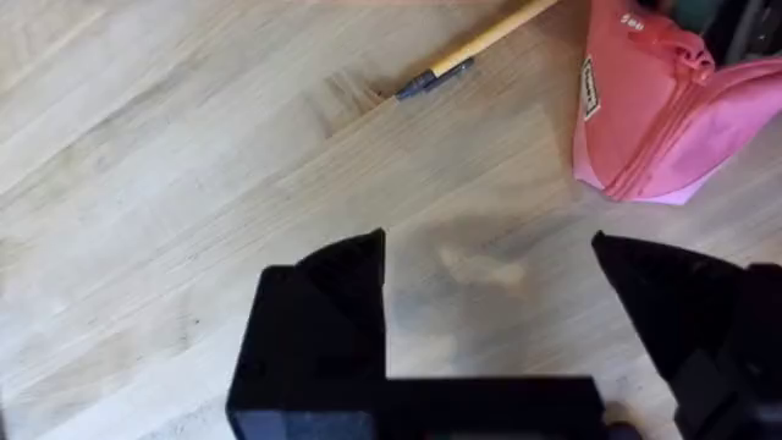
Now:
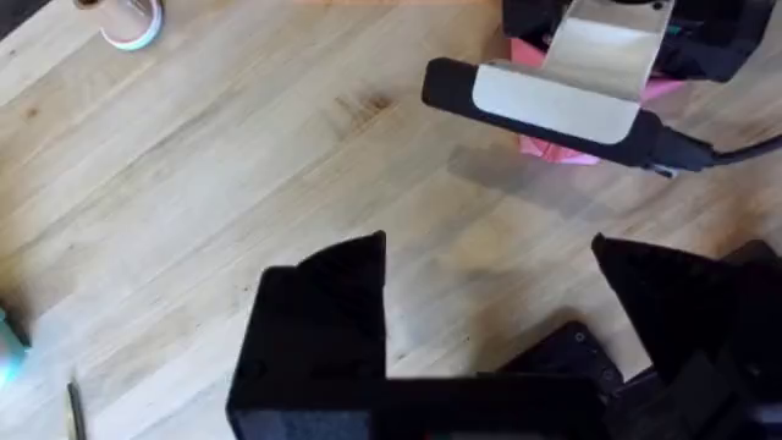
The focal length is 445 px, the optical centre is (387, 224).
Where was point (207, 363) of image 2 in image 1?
[147, 407]
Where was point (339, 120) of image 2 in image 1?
[327, 109]
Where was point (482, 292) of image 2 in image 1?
[499, 365]
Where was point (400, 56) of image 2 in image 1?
[416, 25]
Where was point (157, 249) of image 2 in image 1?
[95, 257]
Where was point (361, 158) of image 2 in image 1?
[353, 163]
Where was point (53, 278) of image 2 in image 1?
out of view
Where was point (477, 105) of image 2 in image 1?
moved
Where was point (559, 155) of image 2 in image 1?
[632, 193]
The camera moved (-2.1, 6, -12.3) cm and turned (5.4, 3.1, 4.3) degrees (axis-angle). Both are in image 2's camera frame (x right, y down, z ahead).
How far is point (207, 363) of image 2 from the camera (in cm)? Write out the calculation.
Match in image 1: (147, 407)
Lens distortion: small
Without the rotation = (147, 407) rotated by (-5.4, -3.1, -4.3) degrees = (120, 485)
Disparity in y = 485 - 363 = 122 px
Pixels from centre = 485 - 224 = 261 px
Depth = (focal length · move down - pixels from centre · move ahead) / disparity = (445 · 6 - 261 · (-12.3)) / 122 = (2670 - (-3210.3)) / 122 = 5880.3 / 122 = 48.2 cm
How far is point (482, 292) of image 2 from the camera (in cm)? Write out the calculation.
Match in image 1: (499, 365)
Lens distortion: small
Without the rotation = (499, 365) rotated by (-5.4, -3.1, -4.3) degrees = (489, 402)
Disparity in y = 402 - 292 = 110 px
Pixels from centre = 402 - 224 = 178 px
Depth = (focal length · move down - pixels from centre · move ahead) / disparity = (445 · 6 - 178 · (-12.3)) / 110 = (2670 - (-2189.4)) / 110 = 4859.4 / 110 = 44.2 cm
